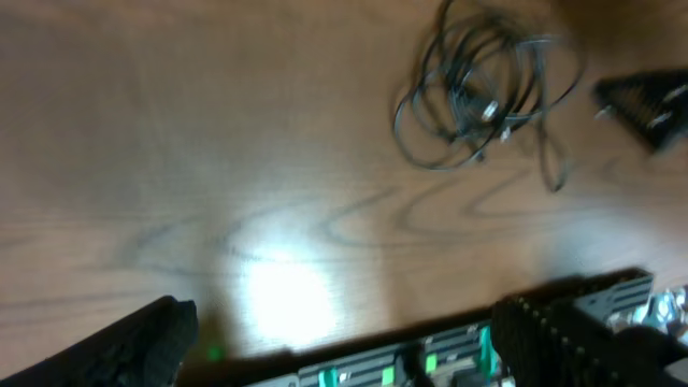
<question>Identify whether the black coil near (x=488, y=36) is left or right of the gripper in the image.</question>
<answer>Right</answer>
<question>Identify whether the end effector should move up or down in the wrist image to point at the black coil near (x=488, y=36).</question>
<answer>Up</answer>
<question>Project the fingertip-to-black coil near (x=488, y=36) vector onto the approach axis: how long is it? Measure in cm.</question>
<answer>36cm</answer>
